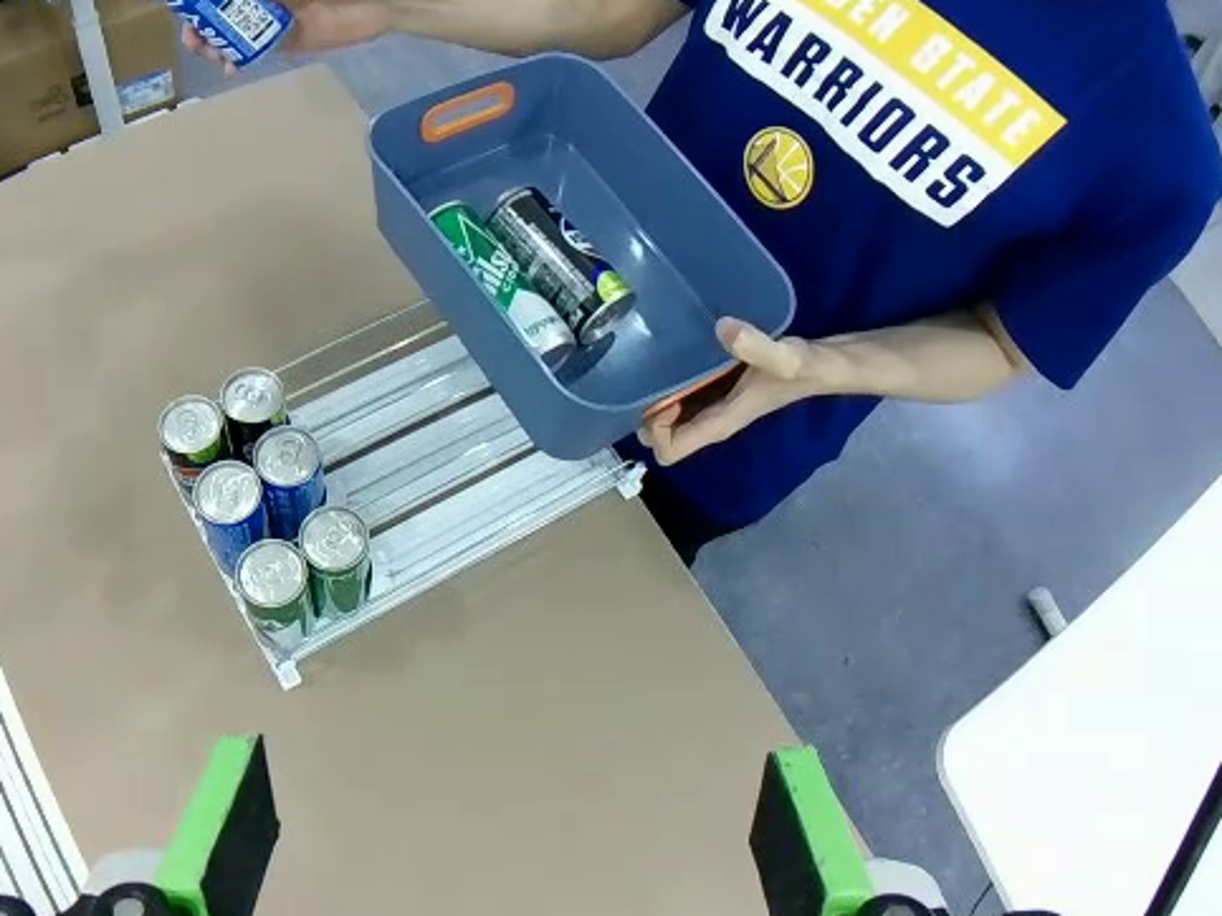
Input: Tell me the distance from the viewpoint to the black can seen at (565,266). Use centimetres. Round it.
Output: Roughly 59 centimetres.
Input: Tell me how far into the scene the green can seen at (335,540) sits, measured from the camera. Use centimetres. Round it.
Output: Roughly 66 centimetres.
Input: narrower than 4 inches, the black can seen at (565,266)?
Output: Yes.
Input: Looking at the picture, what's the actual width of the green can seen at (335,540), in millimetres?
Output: Roughly 44 millimetres.
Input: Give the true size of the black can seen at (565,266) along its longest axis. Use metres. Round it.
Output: Roughly 0.12 metres.
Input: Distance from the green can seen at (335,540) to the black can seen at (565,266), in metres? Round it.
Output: Roughly 0.25 metres.
